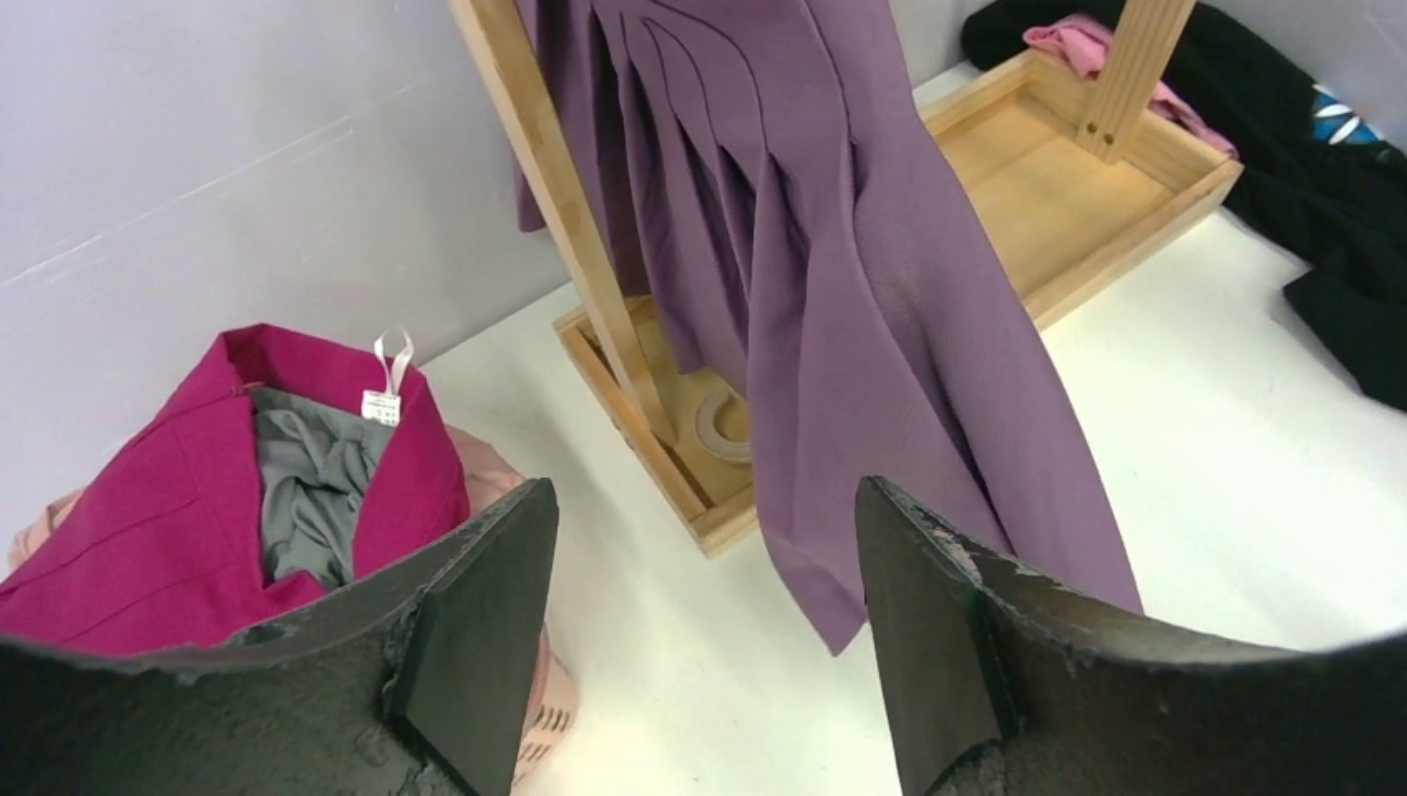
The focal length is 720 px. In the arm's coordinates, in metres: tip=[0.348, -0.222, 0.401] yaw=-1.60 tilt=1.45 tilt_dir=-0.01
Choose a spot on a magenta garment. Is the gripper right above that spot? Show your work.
Magenta garment: at (143, 581)
Going straight down, the gripper lands at: (788, 739)
Gap right in the image: about -0.313 m
Gap up in the image: about 0.053 m
Image right, in the arm's axes = (cos(yaw), sin(yaw)) = (cos(-1.60), sin(-1.60)) = (-0.029, -1.000)
Image up, in the arm's axes = (-sin(yaw), cos(yaw)) = (1.000, -0.029)
Move = gap right * image right + gap up * image up = -0.313 * (-0.029, -1.000) + 0.053 * (1.000, -0.029) = (0.062, 0.311) m
Target = tip + move = (0.348, -0.222) + (0.062, 0.311) = (0.410, 0.089) m
Distance to move = sqrt(0.062^2 + 0.311^2) = 0.317 m
Lined up (within 0.02 m)? 0.317 >= 0.02, so no
